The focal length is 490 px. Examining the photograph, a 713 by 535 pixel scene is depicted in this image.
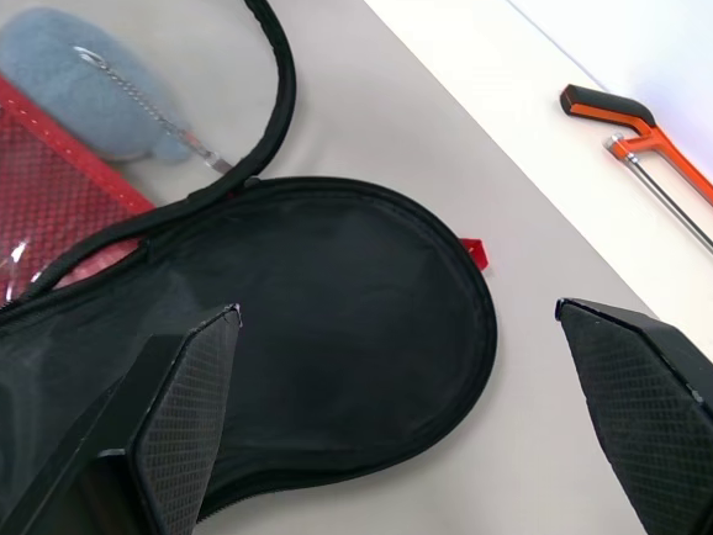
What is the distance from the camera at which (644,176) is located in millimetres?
442

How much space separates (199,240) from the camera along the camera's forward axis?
23.8 centimetres

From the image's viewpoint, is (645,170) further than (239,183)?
Yes

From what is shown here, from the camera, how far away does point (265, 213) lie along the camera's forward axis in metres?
0.258

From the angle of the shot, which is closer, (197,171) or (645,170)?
(197,171)

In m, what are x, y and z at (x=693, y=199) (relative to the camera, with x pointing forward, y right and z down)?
(0.447, 0.308, -0.062)

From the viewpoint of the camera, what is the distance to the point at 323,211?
0.273 metres

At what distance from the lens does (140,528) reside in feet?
0.208

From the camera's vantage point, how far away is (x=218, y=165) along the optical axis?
10.82 inches

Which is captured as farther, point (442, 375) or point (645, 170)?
point (645, 170)

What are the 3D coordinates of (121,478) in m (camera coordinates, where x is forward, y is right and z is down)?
(0.059, -0.029, 0.026)

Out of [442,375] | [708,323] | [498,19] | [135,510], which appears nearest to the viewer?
[135,510]

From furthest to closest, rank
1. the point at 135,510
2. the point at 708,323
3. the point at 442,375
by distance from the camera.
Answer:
the point at 708,323 → the point at 442,375 → the point at 135,510

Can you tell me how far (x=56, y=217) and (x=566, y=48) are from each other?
1.775 feet

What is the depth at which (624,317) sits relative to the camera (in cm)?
8.5

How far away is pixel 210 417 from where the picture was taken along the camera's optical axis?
3.35 inches

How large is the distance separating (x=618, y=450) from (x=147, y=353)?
8.0 centimetres

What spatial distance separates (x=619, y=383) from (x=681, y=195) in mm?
448

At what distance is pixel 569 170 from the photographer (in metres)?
0.417

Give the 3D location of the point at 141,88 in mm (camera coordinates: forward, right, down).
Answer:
(271, -121, -101)

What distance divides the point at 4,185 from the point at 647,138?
0.507 metres

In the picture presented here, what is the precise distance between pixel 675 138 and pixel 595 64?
0.116 m

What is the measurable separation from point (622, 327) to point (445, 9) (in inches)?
20.58
